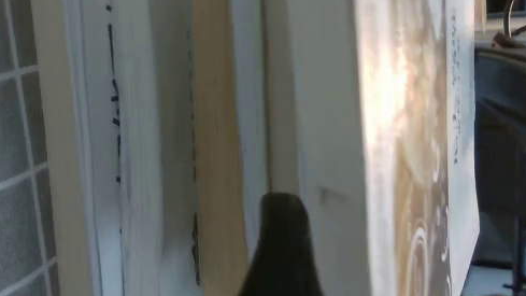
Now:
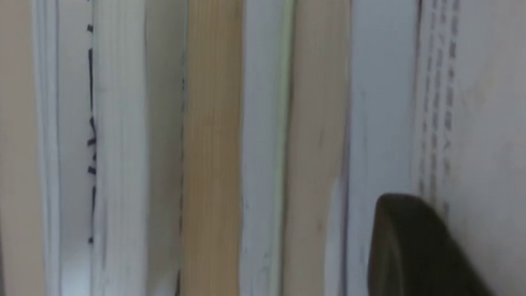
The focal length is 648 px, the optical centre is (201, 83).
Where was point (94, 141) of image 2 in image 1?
[116, 98]
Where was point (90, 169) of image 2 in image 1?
[115, 121]
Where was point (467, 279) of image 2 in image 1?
on the gripper
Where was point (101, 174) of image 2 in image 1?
[123, 125]
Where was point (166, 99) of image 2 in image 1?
[172, 64]
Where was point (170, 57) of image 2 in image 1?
[174, 30]
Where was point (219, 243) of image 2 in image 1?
[225, 184]
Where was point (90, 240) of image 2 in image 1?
[118, 179]
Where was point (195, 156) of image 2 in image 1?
[201, 113]
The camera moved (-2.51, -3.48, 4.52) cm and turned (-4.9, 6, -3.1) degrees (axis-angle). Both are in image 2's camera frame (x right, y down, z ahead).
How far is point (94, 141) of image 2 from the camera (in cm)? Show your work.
Same point in image 1: (116, 98)
Lens distortion: small
Corrected for the turn = (116, 98) rotated by (4.9, -6, 3.1) degrees = (46, 36)
Shift in y = 36 - 141 = -105 px
Pixels from centre = 36 - 83 = -47 px
Depth = (focal length · move down - pixels from centre · move ahead) / shift = (648 · (-3.48) - (-47) · 4.52) / (-105) = (-2255.04 - (-212.44)) / (-105) = -2042.6 / (-105) = 19.5 cm
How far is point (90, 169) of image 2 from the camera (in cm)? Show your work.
Same point in image 1: (115, 121)
Lens distortion: small
Corrected for the turn = (115, 121) rotated by (4.9, -6, 3.1) degrees = (44, 59)
Shift in y = 59 - 169 = -110 px
Pixels from centre = 59 - 83 = -24 px
Depth = (focal length · move down - pixels from centre · move ahead) / shift = (648 · (-3.48) - (-24) · 4.52) / (-110) = (-2255.04 - (-108.48)) / (-110) = -2146.56 / (-110) = 19.5 cm
